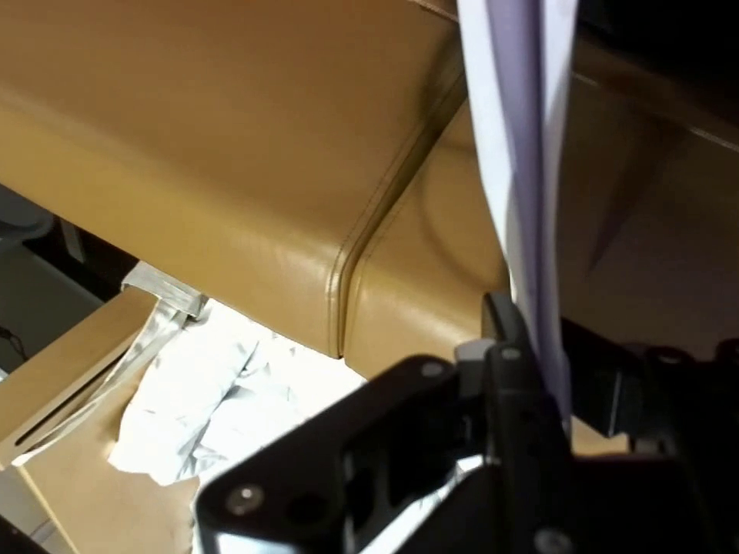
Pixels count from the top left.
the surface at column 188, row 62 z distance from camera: 513 mm
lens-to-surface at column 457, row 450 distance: 123 mm
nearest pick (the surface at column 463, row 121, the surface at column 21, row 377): the surface at column 463, row 121
